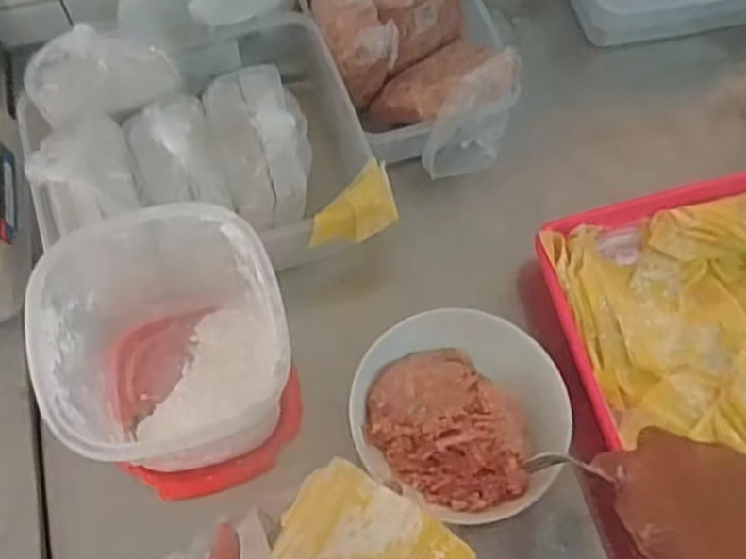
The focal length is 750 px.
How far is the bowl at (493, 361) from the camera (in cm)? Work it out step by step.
Endpoints: (347, 416), (572, 416)
Physical size ≈ 18.5 cm
Size in pixels = 572 − 347 = 225 px
Distance = focal length × physical size / size in pixels = 750 × 18.5 / 225 = 61.7 cm
